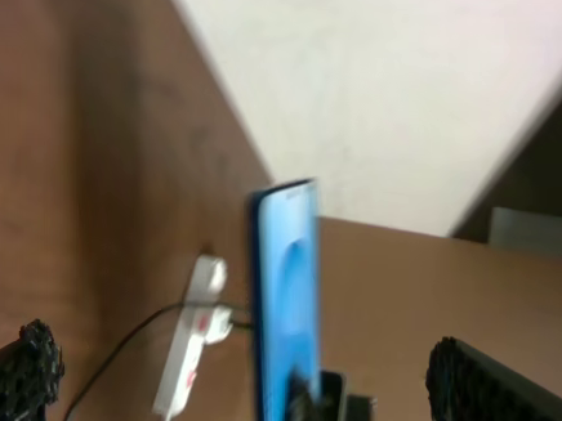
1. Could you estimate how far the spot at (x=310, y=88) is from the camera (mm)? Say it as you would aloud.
five hundred three millimetres
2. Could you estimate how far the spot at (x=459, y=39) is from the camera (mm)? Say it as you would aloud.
three hundred seventy-nine millimetres
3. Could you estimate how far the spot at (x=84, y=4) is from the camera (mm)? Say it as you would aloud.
two hundred eighty-nine millimetres
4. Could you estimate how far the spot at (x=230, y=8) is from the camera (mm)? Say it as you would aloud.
three hundred ninety-nine millimetres
